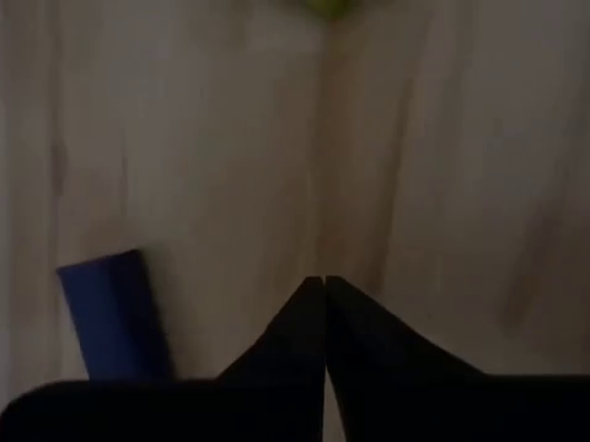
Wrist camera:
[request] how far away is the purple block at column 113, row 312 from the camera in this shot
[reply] Roughly 0.120 meters
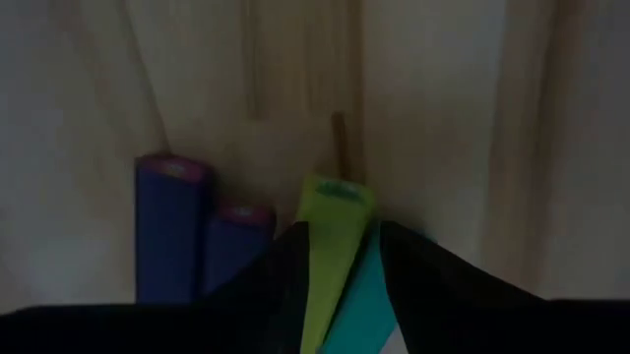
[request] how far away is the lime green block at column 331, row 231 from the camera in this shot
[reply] Roughly 0.107 meters
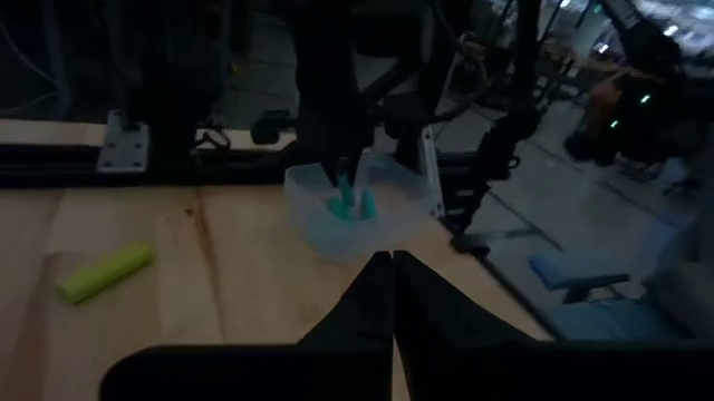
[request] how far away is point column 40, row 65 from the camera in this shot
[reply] Roughly 2.150 meters
